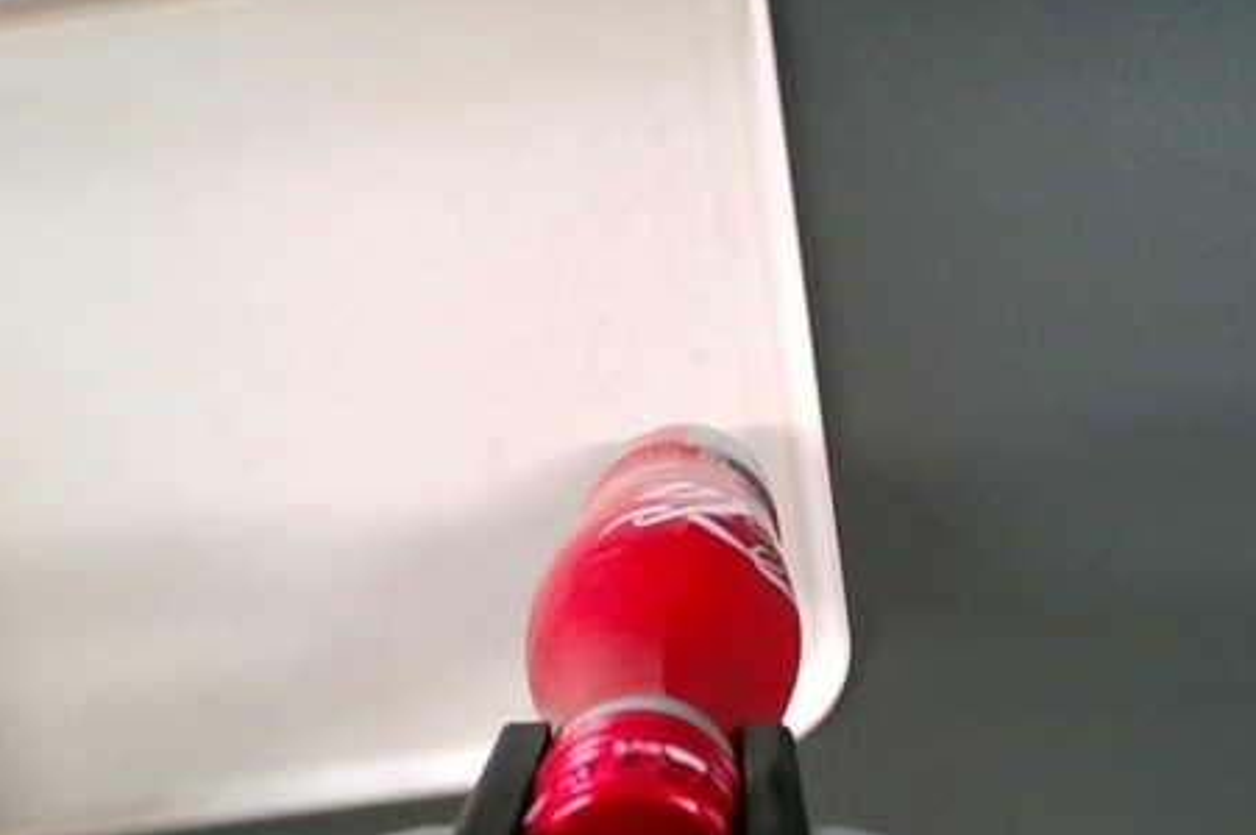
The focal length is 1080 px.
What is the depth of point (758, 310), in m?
0.34
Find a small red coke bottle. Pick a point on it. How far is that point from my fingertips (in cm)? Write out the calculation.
Where the fingertips would meet: pixel (633, 784), depth ≈ 15.5 cm
Small red coke bottle: pixel (666, 616), depth ≈ 16.8 cm
Forward = object depth - fingertip depth = 16.8 - 15.5 = 1.3 cm
Right of the fingertips ≈ 0.4 cm
Down from the fingertips ≈ -2.2 cm
Distance = √(forward² + right² + down²) = √(1.3² + 0.4² + (-2.2)²) = 2.6 cm
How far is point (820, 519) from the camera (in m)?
0.34
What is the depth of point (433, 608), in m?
0.35
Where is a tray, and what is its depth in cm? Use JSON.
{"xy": [252, 288], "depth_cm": 33.2}
